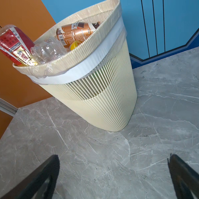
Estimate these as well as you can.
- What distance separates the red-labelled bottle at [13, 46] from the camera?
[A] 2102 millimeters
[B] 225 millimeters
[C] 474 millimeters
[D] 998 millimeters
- B
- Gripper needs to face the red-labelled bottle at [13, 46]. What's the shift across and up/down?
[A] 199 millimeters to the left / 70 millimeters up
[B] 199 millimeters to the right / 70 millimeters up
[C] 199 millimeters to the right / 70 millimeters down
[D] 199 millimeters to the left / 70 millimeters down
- A
